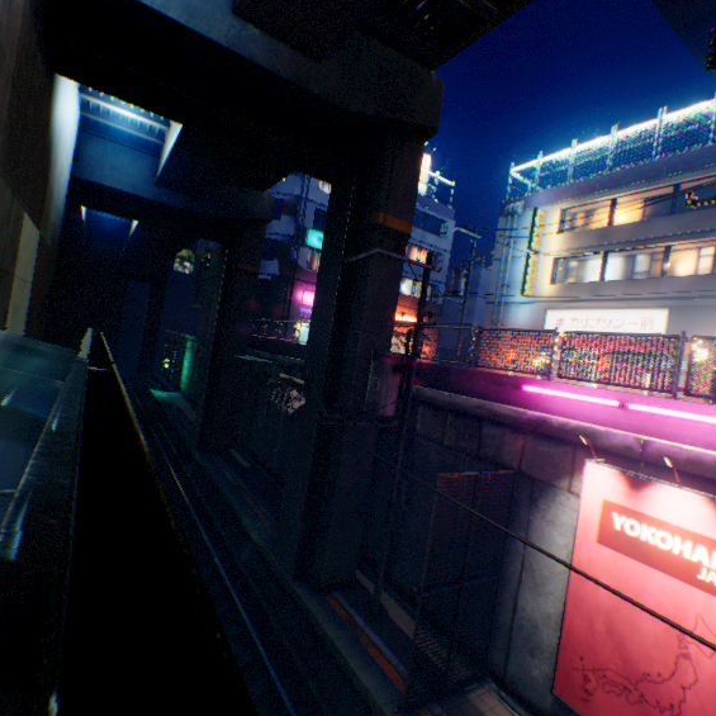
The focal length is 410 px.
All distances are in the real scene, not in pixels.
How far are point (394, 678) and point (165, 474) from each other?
17.2 metres

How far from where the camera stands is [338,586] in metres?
12.2

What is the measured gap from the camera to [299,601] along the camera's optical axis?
11.7 m

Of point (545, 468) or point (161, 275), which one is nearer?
point (545, 468)

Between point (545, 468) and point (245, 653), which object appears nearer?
point (545, 468)

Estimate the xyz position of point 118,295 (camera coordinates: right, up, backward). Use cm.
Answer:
(-3343, 876, -5541)

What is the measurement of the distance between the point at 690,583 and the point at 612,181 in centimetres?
2206

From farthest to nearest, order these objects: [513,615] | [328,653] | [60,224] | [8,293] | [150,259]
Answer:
[150,259] → [60,224] → [328,653] → [513,615] → [8,293]

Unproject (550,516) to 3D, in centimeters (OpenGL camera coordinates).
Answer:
(411, -337, -888)

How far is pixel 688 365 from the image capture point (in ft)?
25.9

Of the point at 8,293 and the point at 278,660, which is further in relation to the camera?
the point at 278,660

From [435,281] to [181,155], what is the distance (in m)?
25.9

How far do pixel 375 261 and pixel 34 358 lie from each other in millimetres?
9700

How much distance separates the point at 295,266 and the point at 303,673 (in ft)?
80.1

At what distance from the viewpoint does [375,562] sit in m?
13.4

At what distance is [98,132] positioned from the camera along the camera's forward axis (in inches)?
715

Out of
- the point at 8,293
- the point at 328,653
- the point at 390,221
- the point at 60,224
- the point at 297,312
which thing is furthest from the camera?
the point at 297,312

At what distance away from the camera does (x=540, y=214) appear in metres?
24.8

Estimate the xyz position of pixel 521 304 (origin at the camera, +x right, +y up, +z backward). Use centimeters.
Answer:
(1023, 340, -2570)

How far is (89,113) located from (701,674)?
24408mm

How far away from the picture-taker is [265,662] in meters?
10.3

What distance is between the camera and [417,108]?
11.4m

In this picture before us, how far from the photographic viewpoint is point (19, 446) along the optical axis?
46.1 ft
